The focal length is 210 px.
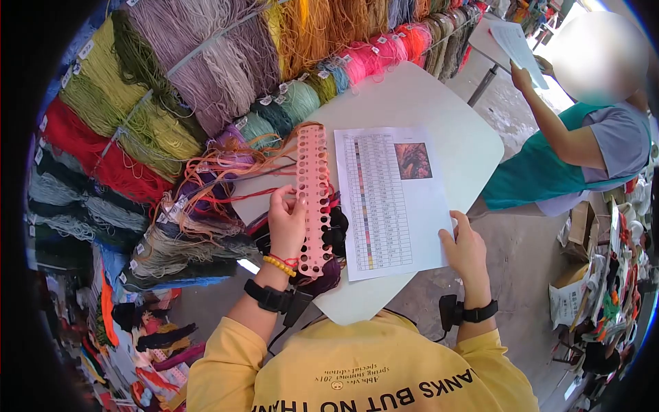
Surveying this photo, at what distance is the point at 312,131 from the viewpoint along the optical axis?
41.4 centimetres

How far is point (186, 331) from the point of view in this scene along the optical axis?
0.793 metres

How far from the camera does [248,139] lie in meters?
0.347

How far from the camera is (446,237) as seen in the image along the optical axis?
360 mm

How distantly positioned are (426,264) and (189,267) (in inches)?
25.11

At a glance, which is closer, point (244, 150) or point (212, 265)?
point (244, 150)

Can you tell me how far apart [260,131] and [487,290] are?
498mm

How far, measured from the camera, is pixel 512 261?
4.733 feet

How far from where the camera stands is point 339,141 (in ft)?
1.346

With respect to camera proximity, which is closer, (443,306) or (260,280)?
(260,280)

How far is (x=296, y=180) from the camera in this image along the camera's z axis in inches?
14.98

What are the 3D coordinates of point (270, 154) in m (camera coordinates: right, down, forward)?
(-0.155, -0.116, 0.401)

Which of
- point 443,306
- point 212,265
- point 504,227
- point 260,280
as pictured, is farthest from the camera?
point 504,227

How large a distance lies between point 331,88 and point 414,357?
1.643 ft

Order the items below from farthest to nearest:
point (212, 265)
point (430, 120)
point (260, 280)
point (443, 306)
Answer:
point (212, 265)
point (430, 120)
point (443, 306)
point (260, 280)

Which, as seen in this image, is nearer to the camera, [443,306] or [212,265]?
[443,306]

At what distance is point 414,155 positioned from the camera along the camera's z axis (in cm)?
41.4

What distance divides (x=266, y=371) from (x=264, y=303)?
0.103 meters

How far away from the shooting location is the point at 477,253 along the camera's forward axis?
0.296 metres

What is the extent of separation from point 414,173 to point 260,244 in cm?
33.1

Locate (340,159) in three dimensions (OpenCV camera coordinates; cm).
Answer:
(-1.2, -10.2, 40.4)

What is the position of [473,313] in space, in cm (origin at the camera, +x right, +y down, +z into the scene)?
(21.6, 17.4, 28.1)

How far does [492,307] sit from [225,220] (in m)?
0.588
